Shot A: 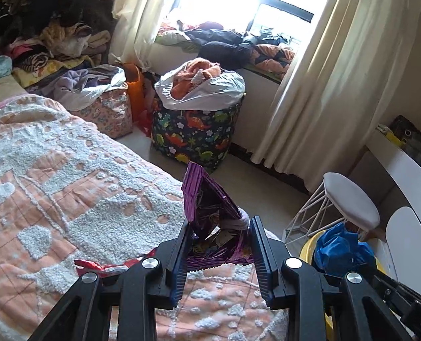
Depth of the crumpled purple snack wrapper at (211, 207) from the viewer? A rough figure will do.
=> around 12 centimetres
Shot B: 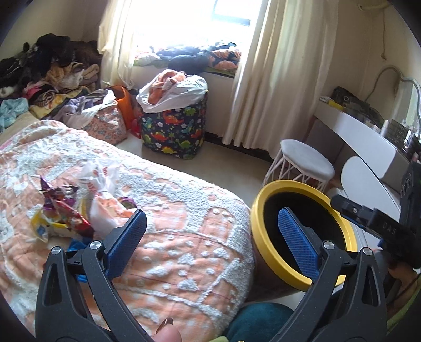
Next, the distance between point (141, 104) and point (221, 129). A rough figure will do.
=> around 72 centimetres
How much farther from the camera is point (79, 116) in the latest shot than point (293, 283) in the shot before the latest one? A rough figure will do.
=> 76 centimetres
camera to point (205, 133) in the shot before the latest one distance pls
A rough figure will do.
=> around 109 centimetres
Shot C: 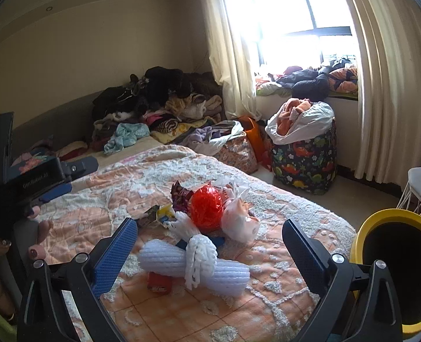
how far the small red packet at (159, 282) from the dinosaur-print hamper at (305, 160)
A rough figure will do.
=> around 109 centimetres
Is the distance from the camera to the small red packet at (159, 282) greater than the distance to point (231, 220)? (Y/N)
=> N
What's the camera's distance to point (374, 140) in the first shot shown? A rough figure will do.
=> around 99 centimetres
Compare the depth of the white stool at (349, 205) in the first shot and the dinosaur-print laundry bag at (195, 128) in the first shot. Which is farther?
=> the dinosaur-print laundry bag
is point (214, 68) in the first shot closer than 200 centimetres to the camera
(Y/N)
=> Y
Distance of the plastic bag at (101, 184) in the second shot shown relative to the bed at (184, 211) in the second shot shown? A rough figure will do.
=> around 14 centimetres
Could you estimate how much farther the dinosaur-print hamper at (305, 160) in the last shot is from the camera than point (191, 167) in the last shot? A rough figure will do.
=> around 44 centimetres
